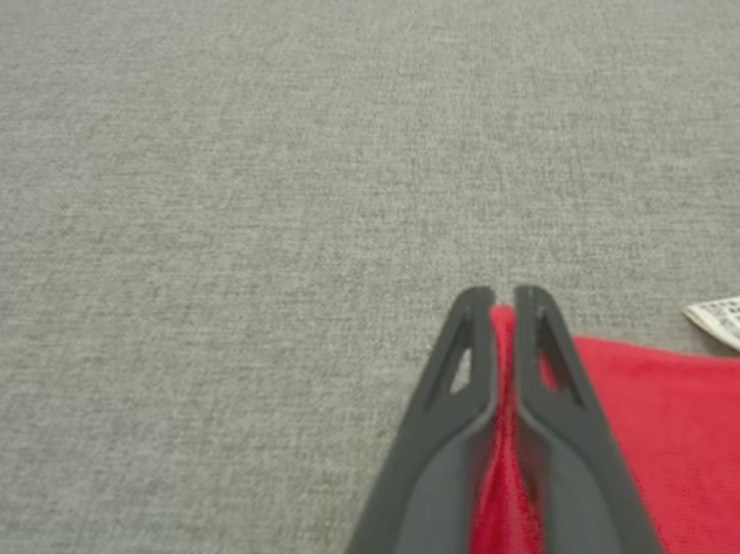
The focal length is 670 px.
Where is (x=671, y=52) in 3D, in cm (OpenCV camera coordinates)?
(9.4, -7.1, 19.3)

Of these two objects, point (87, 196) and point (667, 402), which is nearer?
point (667, 402)

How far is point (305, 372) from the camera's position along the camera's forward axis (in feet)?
0.435

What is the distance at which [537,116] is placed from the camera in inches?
6.96

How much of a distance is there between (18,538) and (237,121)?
0.371 ft

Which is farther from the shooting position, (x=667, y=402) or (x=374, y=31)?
(x=374, y=31)

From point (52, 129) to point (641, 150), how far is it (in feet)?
0.526

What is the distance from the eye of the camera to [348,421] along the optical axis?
12.5cm

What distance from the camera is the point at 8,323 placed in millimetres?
152

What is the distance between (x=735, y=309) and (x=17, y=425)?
0.141 m

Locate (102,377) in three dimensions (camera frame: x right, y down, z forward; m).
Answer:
(-0.051, 0.019, 0.139)

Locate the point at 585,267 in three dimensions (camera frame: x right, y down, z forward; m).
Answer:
(0.048, -0.002, 0.140)

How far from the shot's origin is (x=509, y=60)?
0.648 feet

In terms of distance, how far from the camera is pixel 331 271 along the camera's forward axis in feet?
0.487

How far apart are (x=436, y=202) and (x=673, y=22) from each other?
0.383 feet

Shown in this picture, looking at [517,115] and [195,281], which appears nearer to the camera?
[195,281]

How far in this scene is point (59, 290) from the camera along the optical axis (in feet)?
0.512

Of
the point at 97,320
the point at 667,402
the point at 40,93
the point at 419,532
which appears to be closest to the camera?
the point at 419,532

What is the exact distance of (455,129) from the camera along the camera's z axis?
176 millimetres

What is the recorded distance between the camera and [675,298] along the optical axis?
13.1cm

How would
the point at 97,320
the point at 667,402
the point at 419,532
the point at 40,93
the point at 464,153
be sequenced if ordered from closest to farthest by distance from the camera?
the point at 419,532, the point at 667,402, the point at 97,320, the point at 464,153, the point at 40,93

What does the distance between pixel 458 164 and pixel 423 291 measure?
4.2 centimetres

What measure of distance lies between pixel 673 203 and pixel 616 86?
0.052 meters
